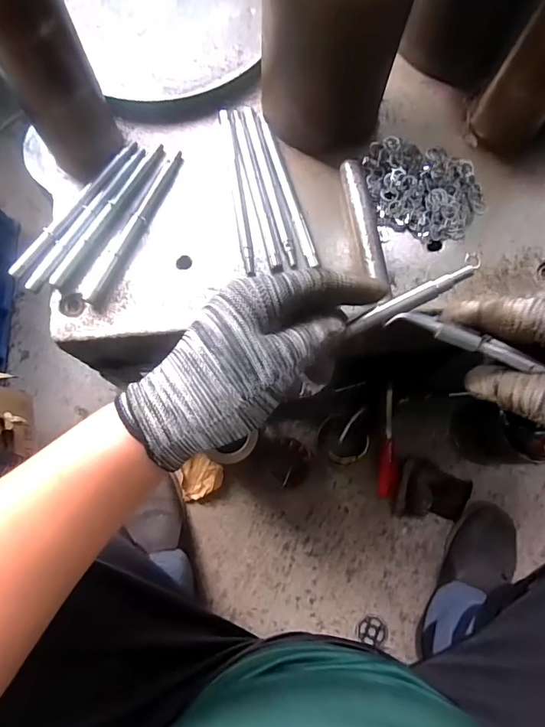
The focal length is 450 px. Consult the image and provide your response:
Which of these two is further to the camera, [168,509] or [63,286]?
[168,509]

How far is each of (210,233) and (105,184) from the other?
0.104 m

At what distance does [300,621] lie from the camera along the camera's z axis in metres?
0.727

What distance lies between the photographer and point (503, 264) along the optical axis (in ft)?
1.323

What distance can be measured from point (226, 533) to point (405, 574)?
30.4 cm

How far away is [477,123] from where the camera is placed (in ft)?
1.405

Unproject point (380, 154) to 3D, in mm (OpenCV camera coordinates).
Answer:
(101, -194, 419)

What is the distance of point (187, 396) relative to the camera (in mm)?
241

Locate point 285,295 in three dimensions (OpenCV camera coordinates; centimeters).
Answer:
(0.8, -3.8, 25.6)

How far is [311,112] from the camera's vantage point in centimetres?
38.5

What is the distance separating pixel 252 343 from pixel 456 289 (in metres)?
0.239

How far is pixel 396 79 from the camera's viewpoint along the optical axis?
0.447 m

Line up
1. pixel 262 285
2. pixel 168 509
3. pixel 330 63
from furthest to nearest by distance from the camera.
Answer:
pixel 168 509
pixel 330 63
pixel 262 285

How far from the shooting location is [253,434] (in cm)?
66.2

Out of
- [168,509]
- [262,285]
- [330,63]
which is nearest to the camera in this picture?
[262,285]

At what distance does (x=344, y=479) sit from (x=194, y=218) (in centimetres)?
54.3

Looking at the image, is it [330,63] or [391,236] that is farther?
[391,236]

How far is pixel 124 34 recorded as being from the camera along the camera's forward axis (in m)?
0.429

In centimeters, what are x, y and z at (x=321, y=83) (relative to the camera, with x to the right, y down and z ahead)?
(3.9, -22.3, 35.9)

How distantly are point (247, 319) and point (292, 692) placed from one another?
0.888 feet

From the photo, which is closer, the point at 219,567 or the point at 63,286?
the point at 63,286

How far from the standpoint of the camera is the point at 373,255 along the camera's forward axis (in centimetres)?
38.5

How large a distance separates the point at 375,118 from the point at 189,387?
0.337m
